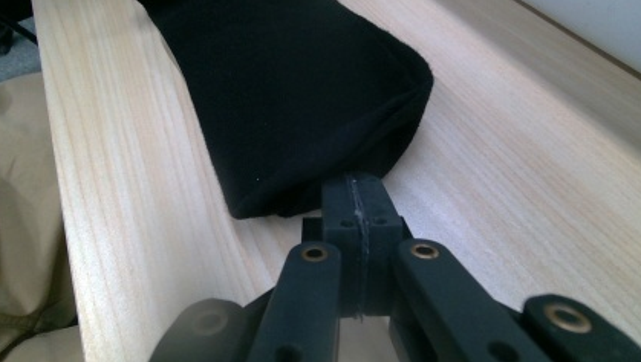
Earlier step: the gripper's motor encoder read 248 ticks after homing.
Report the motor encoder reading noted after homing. The encoder read 248 ticks after homing.
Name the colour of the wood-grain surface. Light beige
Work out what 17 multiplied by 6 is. 17 multiplied by 6 is 102.
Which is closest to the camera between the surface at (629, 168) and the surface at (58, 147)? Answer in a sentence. Of the surface at (58, 147) and the surface at (629, 168), the one nearer the lens is the surface at (629, 168).
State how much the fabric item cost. Can't tell from the photo
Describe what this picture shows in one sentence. A closed black gripper is at the edge of a piece of black fabric lying on a light wood-grain surface.
